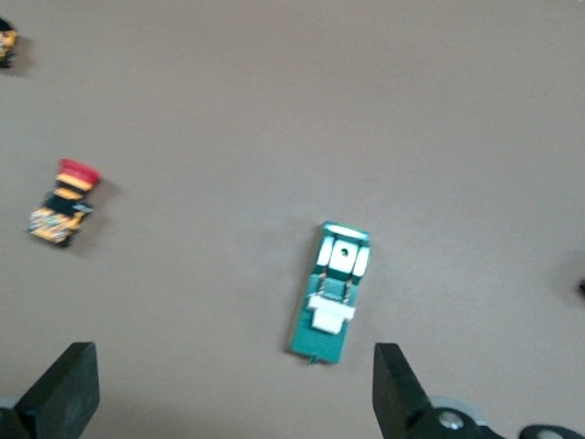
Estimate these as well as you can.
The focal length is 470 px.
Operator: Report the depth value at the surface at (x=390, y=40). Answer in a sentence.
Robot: It's about 50.4cm away.
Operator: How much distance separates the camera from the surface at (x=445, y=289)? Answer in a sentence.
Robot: I'd say 45.5cm.
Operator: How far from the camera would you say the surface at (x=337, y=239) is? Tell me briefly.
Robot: About 41.1cm.
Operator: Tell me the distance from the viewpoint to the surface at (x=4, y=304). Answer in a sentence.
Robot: It's about 41.9cm away.
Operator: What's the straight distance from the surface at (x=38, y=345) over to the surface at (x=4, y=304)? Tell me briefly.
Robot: roughly 4.9cm
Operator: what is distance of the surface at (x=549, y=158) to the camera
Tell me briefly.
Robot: 49.1cm, roughly.
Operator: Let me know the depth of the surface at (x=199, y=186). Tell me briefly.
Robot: 45.6cm.
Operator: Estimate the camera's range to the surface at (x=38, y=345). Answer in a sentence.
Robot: The camera is 41.5cm from the surface at (x=38, y=345).
